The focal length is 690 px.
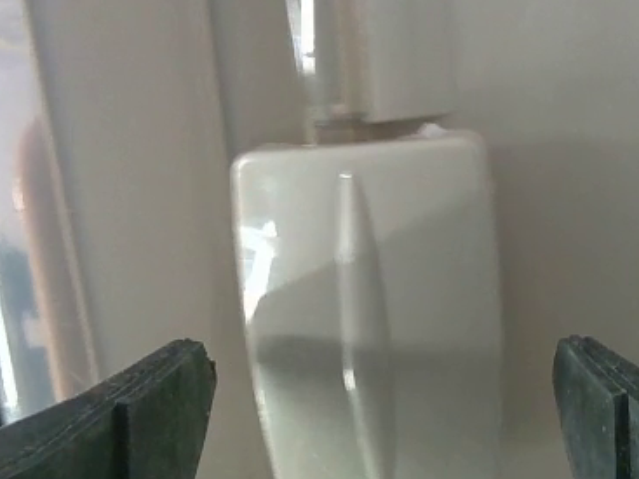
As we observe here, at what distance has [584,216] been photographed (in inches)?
6.36

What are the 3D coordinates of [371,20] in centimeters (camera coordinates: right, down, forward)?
(1.1, -4.6, 14.6)

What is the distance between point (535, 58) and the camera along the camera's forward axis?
0.154 m

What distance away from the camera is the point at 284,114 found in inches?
6.33

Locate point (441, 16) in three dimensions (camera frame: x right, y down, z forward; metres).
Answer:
(0.027, -0.050, 0.151)

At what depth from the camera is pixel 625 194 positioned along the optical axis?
0.160 m

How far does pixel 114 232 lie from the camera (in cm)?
17.0

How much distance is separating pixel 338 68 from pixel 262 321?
0.185 feet

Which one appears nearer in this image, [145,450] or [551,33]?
[145,450]

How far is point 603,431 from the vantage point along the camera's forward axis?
4.20 inches

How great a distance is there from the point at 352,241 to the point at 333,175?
13 mm

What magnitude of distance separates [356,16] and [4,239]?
10.0 cm

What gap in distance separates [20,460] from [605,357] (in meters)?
0.092

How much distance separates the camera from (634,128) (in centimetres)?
15.6

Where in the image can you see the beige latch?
[366,338]

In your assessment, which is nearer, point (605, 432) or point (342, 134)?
point (605, 432)

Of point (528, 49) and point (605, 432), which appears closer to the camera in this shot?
point (605, 432)

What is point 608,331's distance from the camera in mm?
169
